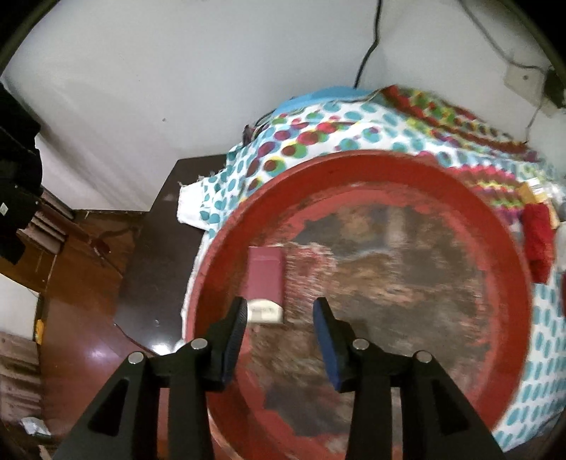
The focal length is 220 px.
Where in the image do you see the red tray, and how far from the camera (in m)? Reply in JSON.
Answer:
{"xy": [389, 166], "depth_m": 0.193}

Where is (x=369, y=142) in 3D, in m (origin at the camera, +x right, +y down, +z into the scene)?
(0.106, -0.120, 0.219)

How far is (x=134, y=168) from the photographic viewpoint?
65.5 centimetres

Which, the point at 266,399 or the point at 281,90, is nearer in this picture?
the point at 266,399

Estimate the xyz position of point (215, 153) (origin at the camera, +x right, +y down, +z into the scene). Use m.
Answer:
(-0.167, -0.241, 0.521)

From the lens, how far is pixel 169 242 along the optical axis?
1.405 feet

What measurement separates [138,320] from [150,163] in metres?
0.521

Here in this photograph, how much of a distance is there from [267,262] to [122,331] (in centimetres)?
43.1

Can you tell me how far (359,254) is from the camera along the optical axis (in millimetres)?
188

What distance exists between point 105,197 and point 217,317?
1.323 meters

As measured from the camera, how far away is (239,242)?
0.194 m

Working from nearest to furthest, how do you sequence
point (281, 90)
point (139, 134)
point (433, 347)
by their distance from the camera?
point (433, 347) < point (281, 90) < point (139, 134)

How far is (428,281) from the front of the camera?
6.38 inches

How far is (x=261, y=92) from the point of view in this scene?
1.099 feet

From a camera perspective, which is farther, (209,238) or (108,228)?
(108,228)

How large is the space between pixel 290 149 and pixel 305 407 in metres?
0.262

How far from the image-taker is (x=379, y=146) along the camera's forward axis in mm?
216

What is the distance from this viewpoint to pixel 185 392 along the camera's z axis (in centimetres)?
5.1
